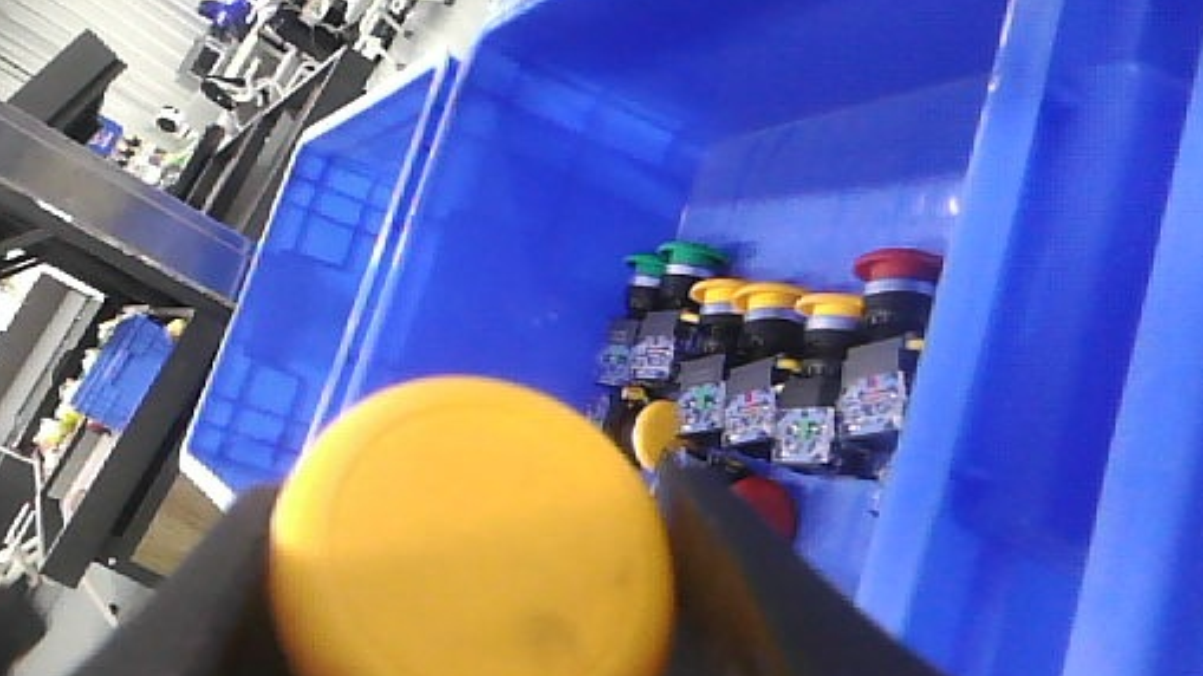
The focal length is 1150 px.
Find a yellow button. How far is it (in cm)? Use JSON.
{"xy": [471, 568], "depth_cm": 9.7}
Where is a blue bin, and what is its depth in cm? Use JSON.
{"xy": [277, 379], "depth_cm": 107.5}
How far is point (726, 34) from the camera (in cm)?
53.1
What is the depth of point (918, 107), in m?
0.506
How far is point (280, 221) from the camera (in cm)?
108.7
